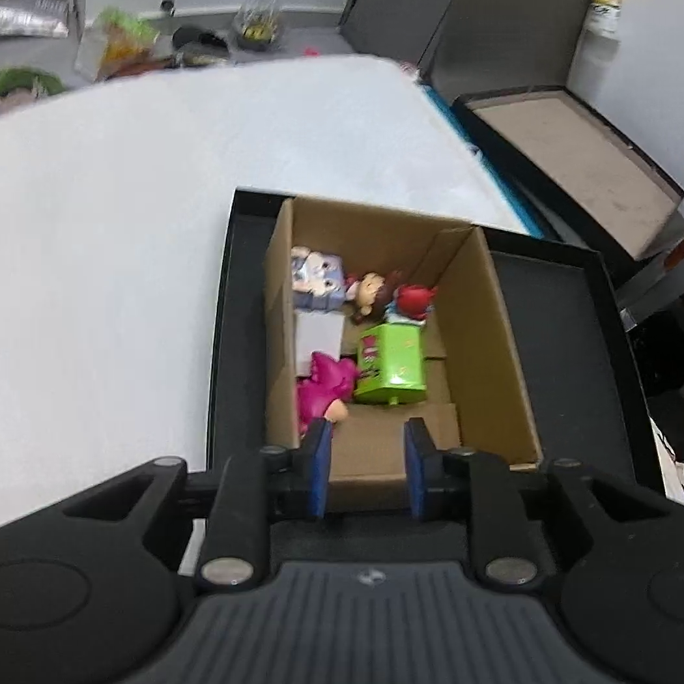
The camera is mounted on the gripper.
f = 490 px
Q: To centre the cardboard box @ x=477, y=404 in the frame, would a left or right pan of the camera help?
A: right
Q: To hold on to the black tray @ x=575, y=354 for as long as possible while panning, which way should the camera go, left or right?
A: right
